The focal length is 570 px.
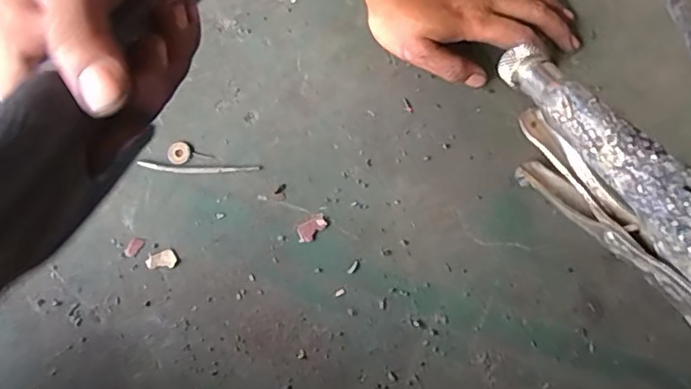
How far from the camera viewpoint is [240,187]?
431 millimetres

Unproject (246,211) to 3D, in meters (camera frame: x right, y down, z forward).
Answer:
(-0.075, 0.013, 0.428)

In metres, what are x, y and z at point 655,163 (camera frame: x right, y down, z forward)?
(0.098, -0.010, 0.192)

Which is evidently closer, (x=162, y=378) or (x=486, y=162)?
(x=162, y=378)

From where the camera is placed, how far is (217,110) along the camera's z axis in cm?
44.5

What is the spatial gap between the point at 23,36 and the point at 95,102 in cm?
5.2

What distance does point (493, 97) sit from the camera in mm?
463

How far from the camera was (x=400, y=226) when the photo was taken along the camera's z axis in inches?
17.14

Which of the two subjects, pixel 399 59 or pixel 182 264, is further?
pixel 399 59

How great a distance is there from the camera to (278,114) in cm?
44.8

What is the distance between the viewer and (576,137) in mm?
215

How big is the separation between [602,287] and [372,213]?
172 mm

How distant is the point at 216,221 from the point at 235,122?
0.262ft

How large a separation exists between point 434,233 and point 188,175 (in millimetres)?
191

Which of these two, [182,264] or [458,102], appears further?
[458,102]

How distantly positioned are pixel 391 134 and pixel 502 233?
110mm

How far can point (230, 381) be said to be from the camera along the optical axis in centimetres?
39.9

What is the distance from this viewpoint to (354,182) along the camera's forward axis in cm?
44.0

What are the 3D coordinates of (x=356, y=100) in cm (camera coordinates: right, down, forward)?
(0.8, -7.6, 45.5)

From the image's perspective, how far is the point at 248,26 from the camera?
0.463 metres

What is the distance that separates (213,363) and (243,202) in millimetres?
115
